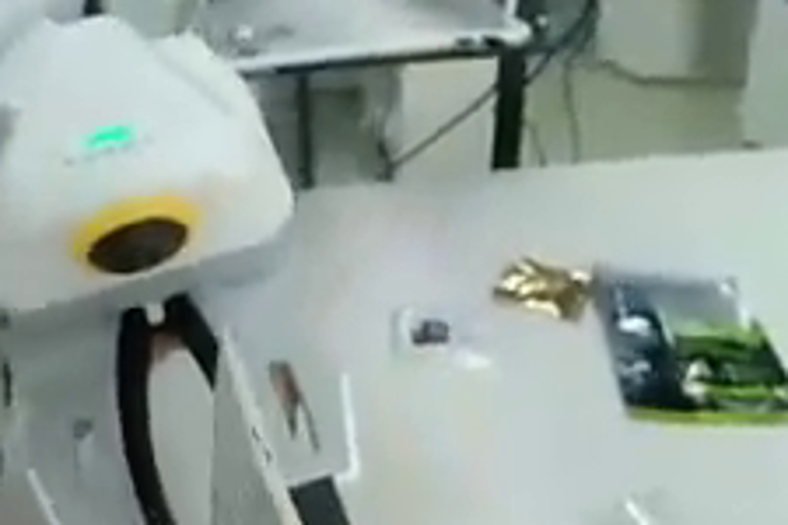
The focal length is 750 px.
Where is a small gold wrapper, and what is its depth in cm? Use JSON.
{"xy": [530, 281], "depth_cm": 49.6}
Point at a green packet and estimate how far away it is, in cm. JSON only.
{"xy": [695, 358], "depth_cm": 41.3}
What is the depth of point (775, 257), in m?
0.523
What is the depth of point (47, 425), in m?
0.183
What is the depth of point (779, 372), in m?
0.397
